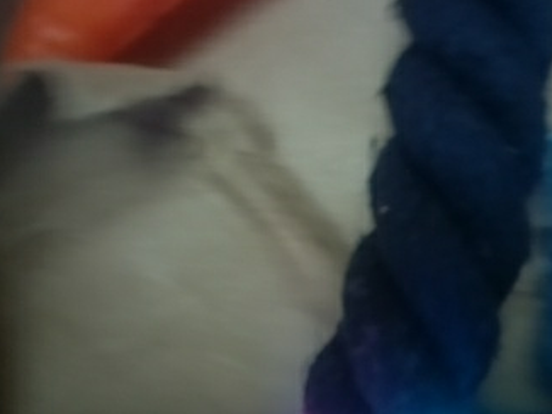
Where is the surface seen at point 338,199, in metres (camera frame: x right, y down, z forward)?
(0.008, -0.001, 0.069)

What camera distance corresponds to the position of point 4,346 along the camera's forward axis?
7.2 centimetres

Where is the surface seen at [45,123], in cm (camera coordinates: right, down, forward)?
(-2.8, -1.0, 7.3)

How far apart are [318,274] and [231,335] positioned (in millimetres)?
13

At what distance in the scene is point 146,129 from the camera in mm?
71

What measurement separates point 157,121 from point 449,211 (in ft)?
0.118

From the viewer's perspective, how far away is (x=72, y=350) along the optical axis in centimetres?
7.1

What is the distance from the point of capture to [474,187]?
2.35 inches

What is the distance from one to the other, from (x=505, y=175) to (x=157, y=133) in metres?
0.041

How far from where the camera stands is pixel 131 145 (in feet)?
0.233

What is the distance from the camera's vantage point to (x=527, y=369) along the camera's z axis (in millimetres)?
62

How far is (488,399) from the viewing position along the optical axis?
63mm

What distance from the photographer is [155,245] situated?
0.071 metres

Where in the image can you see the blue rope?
(462,162)
